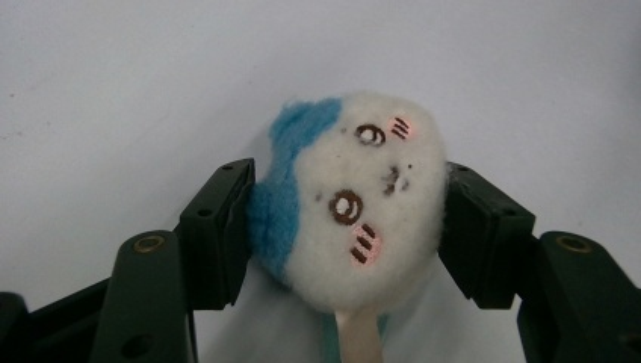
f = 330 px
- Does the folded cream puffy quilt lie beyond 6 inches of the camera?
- I don't see any folded cream puffy quilt in this image.
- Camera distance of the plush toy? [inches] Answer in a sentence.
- The plush toy has a depth from the camera of 3.1 inches.
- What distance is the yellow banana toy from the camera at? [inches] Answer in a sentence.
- I don't see any yellow banana toy in this image.
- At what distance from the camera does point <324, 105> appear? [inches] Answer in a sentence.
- Point <324, 105> has a depth from the camera of 3.3 inches.
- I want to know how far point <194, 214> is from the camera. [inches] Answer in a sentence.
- Judging by eye, point <194, 214> is 2.7 inches from the camera.
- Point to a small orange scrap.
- The camera can't see the small orange scrap from here.
